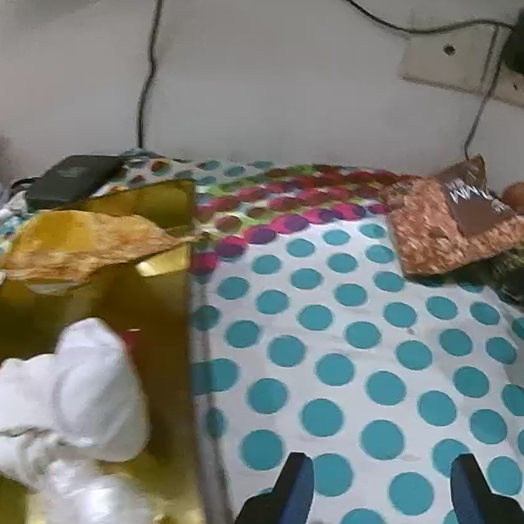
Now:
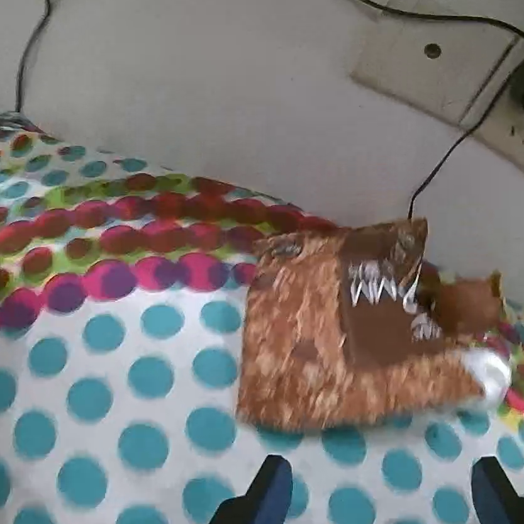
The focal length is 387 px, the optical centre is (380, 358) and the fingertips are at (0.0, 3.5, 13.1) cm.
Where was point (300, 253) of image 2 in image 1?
[412, 188]
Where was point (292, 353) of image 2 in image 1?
[429, 235]
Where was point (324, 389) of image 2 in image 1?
[453, 250]
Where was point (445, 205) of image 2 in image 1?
[488, 147]
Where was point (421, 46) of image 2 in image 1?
[441, 48]
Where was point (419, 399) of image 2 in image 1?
[508, 243]
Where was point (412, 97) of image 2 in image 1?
[445, 82]
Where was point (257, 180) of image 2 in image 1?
[358, 159]
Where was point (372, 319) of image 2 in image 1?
[469, 207]
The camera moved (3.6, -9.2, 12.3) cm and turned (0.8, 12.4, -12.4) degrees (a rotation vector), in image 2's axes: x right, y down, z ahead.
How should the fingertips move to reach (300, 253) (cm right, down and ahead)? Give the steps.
In image 1: (412, 188)
Lens distortion: too large to triangulate
Depth by eye ≈ 21.1 cm
Right of the camera ≈ -4.6 cm
Down from the camera ≈ -6.0 cm
Offset = (right, down, depth) − fingertips = (-4.6, -6.0, 21.1) − (0.0, 3.5, 13.1) = (-4.6, -9.5, 8.0) cm
Would closing now pinch that exact spot? no
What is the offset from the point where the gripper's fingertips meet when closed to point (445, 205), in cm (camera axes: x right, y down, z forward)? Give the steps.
In image 1: (488, 147)
Lens distortion: too large to triangulate
Depth by eye ≈ 29.5 cm
Right of the camera ≈ 5.3 cm
Down from the camera ≈ -12.5 cm
Offset = (right, down, depth) − fingertips = (5.3, -12.5, 29.5) − (0.0, 3.5, 13.1) = (5.3, -16.0, 16.4) cm
Would closing now pinch that exact spot? no
